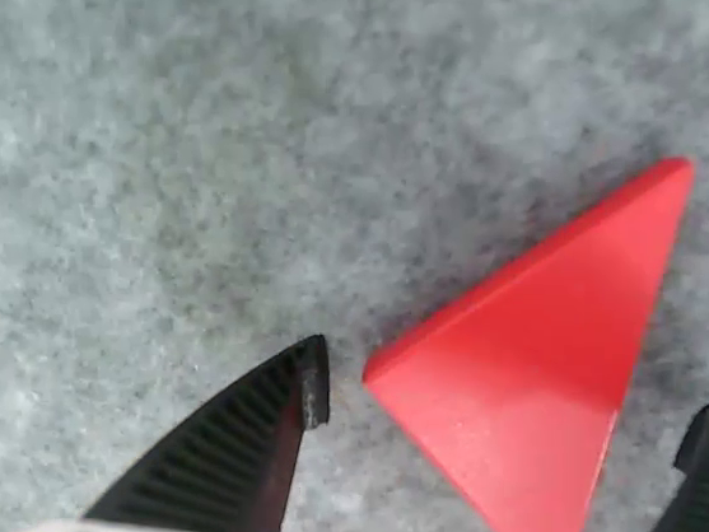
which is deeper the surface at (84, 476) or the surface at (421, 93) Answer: The surface at (84, 476).
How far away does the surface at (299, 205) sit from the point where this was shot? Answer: 114 mm.
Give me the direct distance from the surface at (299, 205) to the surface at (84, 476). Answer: 91 mm.
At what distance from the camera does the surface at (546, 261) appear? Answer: 102 mm.
